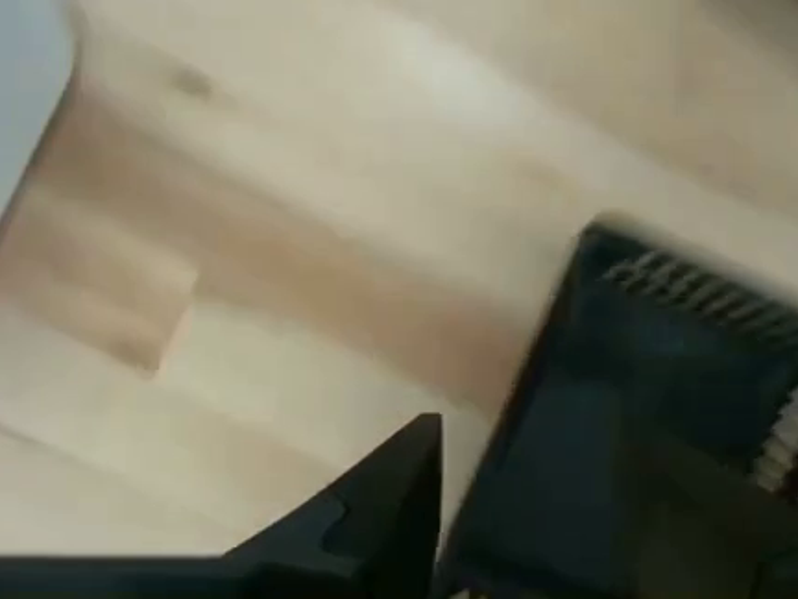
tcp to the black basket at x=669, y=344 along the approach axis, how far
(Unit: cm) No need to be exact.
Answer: about 10 centimetres
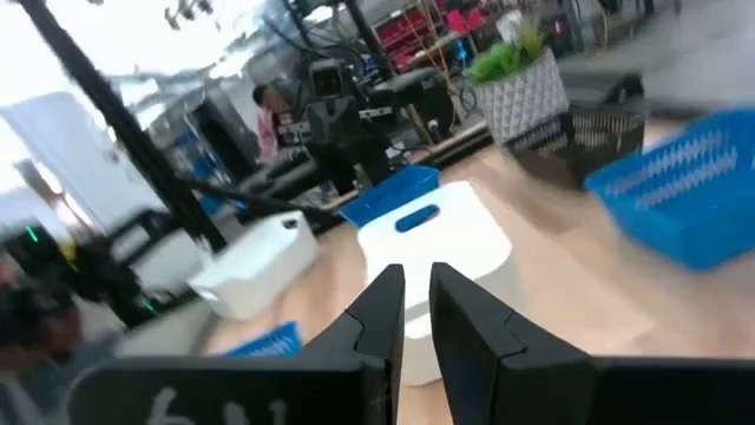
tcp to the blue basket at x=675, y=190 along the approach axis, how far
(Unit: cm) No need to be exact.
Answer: about 24 centimetres
